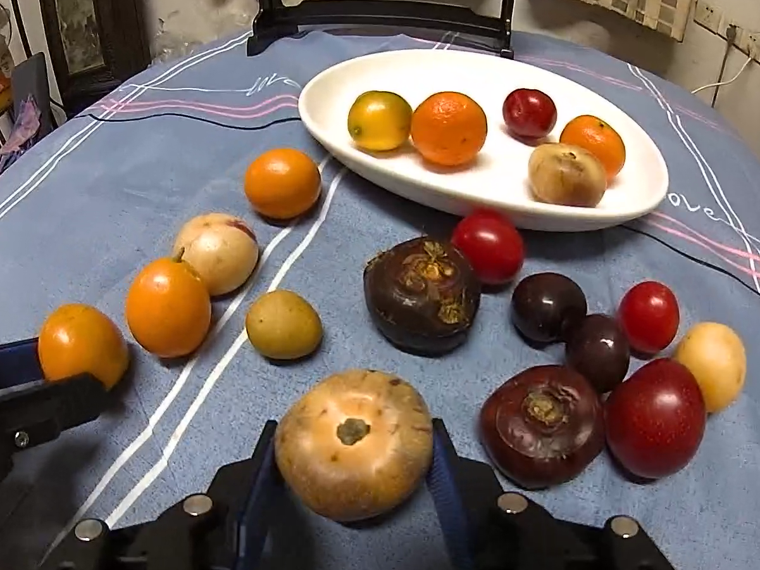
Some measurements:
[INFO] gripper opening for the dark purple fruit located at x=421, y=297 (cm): 4.2
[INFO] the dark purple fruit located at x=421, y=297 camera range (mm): 134
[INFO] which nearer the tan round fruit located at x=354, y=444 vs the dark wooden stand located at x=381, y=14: tan round fruit
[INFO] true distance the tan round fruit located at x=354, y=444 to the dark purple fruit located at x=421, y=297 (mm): 60
